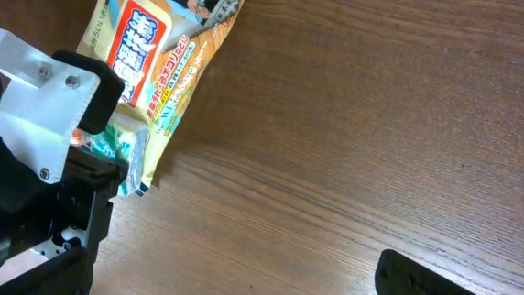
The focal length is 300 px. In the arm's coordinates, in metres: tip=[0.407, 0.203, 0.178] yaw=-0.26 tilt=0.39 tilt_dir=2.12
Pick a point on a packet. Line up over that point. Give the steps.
Packet: at (157, 32)
Where the gripper would land: (291, 162)
Error right in the image ≈ -0.109 m
Error up in the image ≈ 0.110 m
Image right, in the arm's axes = (cos(yaw), sin(yaw)) = (cos(-0.26), sin(-0.26)) = (0.966, -0.257)
Image up, in the arm's axes = (-sin(yaw), cos(yaw)) = (0.257, 0.966)
Move = error right · image right + error up · image up = -0.109 · (0.966, -0.257) + 0.110 · (0.257, 0.966) = (-0.077, 0.134) m
Goal = tip + move = (0.407, 0.203) + (-0.077, 0.134) = (0.330, 0.337) m
Distance to move = √((-0.077)² + 0.134²) = 0.155 m
Lined up before moving (within 0.02 m)? 0.155 ≥ 0.02, so no
